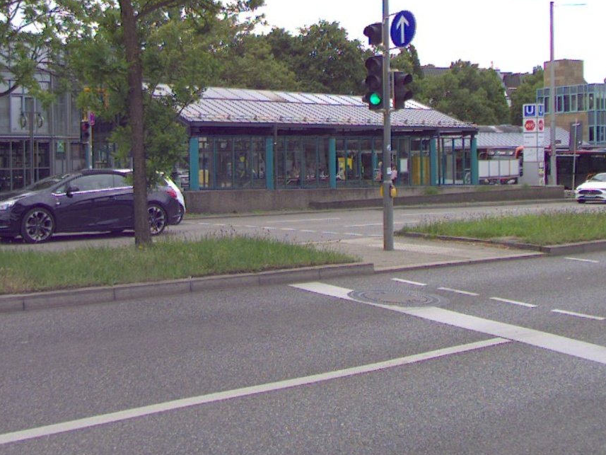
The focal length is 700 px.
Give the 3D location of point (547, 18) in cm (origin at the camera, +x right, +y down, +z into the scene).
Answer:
(1413, -1186, 4337)

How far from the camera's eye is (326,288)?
27.2 feet

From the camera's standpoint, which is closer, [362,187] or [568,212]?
[568,212]

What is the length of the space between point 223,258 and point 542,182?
31.8m

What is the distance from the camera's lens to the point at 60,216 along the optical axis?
44.2 ft

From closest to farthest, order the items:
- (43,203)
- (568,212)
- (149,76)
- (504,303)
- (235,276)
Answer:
1. (504,303)
2. (235,276)
3. (149,76)
4. (43,203)
5. (568,212)

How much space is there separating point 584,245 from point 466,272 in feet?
14.5

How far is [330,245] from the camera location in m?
11.7

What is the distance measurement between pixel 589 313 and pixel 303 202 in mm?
19738

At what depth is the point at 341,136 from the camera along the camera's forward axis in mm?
29012

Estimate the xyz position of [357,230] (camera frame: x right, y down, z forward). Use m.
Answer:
(1.07, 0.04, 14.85)

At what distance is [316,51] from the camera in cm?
7052

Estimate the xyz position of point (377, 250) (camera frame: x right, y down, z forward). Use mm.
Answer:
(1109, 336, 11308)

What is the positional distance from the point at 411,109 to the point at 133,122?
27446 mm

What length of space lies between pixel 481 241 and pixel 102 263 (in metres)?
7.45

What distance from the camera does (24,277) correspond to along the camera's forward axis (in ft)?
22.7

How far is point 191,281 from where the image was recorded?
26.0ft

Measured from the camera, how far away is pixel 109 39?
879cm

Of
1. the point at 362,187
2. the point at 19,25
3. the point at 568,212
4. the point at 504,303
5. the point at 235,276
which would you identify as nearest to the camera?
the point at 504,303

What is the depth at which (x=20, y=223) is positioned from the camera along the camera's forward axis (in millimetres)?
13457

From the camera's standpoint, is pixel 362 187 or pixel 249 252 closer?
pixel 249 252

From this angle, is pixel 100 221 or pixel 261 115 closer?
pixel 100 221

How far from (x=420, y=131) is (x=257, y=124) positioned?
15126 millimetres
